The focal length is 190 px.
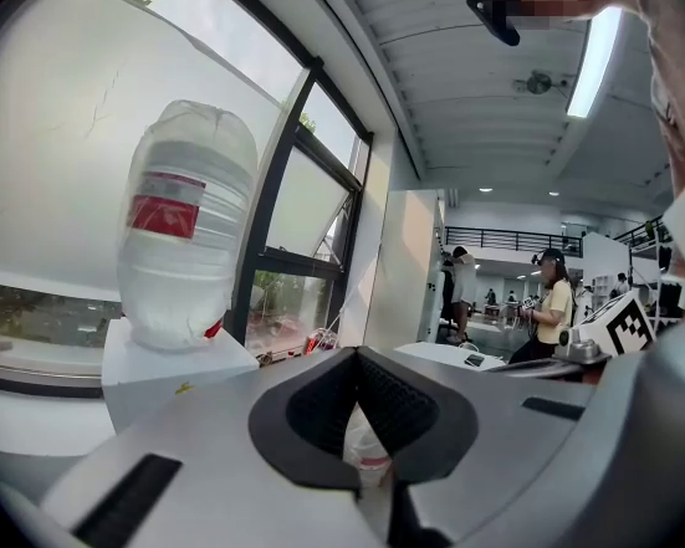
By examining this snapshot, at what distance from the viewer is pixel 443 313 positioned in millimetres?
2781

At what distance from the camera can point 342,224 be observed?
5.402 ft

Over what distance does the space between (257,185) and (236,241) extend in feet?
2.200

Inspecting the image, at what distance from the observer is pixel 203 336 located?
32.0cm

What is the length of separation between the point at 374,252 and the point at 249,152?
1.286 m

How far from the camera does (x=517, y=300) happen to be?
395.9 cm

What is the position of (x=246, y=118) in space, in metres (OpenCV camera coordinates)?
(-0.518, -0.797, 0.736)

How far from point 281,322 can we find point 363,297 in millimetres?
688

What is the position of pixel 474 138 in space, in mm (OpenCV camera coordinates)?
(1541, -1570, 1565)

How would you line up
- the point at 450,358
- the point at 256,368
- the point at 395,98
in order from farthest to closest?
the point at 395,98, the point at 450,358, the point at 256,368

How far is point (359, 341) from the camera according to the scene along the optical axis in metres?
1.519

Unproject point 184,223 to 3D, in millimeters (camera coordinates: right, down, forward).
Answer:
(-255, -76, 247)

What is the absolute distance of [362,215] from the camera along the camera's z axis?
63.50 inches

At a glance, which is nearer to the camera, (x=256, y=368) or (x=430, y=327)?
(x=256, y=368)

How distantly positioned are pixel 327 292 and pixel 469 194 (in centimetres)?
577.2

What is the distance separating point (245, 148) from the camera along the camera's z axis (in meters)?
0.307

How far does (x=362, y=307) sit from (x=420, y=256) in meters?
0.622

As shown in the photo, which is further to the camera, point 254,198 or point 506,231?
point 506,231

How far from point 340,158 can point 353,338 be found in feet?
5.249

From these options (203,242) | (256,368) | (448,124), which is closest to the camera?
(203,242)

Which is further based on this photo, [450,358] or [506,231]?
[506,231]

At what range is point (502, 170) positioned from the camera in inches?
74.87

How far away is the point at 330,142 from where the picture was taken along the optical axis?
4.454 feet
